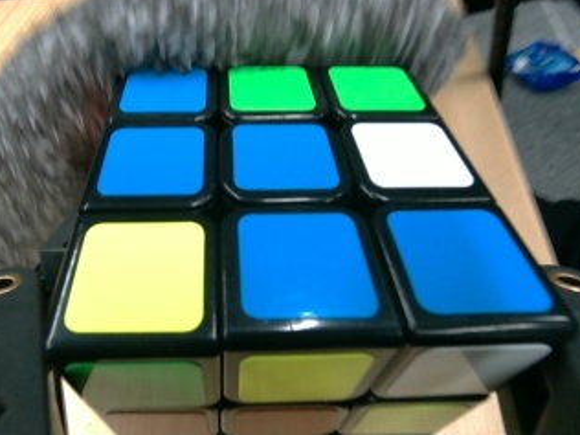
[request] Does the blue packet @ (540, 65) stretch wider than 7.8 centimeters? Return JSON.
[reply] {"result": true}
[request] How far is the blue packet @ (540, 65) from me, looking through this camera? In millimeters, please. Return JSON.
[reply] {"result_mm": 1124}
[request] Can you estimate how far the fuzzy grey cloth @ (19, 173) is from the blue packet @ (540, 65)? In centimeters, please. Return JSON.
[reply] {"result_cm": 144.4}
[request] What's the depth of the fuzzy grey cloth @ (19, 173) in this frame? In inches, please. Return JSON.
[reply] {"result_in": 4.3}
